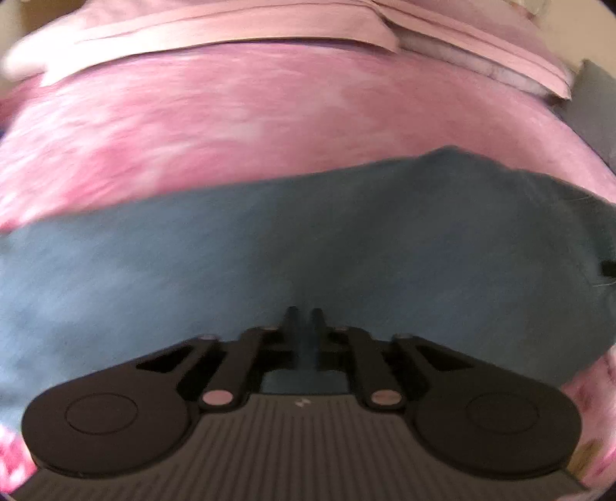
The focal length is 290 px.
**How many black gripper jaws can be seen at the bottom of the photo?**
Two jaws

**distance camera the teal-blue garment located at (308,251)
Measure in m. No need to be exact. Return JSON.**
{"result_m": 0.19}

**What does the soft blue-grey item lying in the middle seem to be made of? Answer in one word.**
Fabric

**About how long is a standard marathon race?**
A marathon is about 42 kilometres, or a little over 26 miles, long.

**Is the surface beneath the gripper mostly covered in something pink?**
Yes, it is

